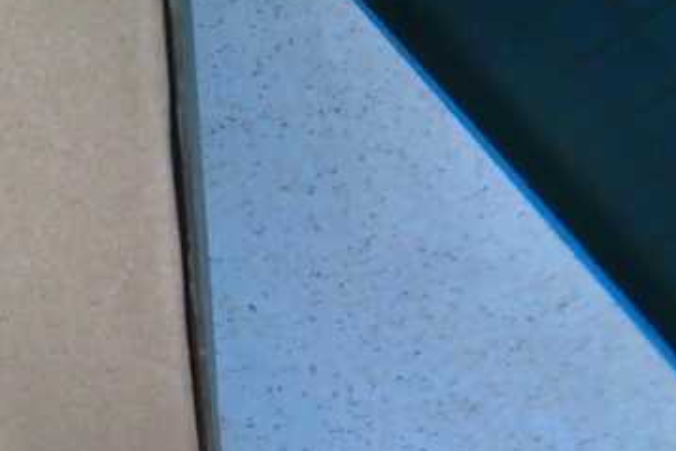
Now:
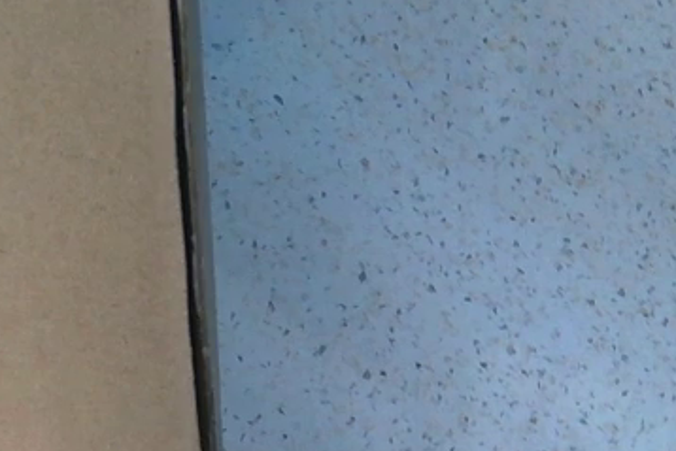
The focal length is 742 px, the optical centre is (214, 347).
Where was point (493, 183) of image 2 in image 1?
[408, 400]
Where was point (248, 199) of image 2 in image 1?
[221, 381]
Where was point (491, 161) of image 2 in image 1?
[407, 383]
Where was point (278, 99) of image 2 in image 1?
[252, 307]
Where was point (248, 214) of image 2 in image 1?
[219, 393]
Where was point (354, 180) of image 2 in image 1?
[304, 380]
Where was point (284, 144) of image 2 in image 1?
[253, 343]
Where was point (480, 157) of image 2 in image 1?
[399, 378]
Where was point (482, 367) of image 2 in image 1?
out of view
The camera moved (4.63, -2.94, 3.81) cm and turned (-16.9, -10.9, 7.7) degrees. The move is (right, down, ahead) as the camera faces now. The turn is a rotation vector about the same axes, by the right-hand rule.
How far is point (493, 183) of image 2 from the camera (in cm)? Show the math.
Same point in image 1: (408, 400)
Lens distortion: small
Corrected for the turn = (408, 400) rotated by (16.9, 10.9, -7.7) degrees = (568, 134)
Shift in x = 568 - 493 = 75 px
Pixels from centre = 568 - 214 = 354 px
Depth = (focal length × move right - pixels from centre × move ahead) / shift = (742 × 4.63 - 354 × 3.81) / 75 = (3435.46 - 1348.74) / 75 = 2086.72 / 75 = 27.8 cm
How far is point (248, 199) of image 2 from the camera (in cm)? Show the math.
Same point in image 1: (221, 381)
Lens distortion: small
Corrected for the turn = (221, 381) rotated by (16.9, 10.9, -7.7) degrees = (357, 145)
Shift in x = 357 - 248 = 109 px
Pixels from centre = 357 - 214 = 143 px
Depth = (focal length × move right - pixels from centre × move ahead) / shift = (742 × 4.63 - 143 × 3.81) / 109 = (3435.46 - 544.83) / 109 = 2890.63 / 109 = 26.5 cm
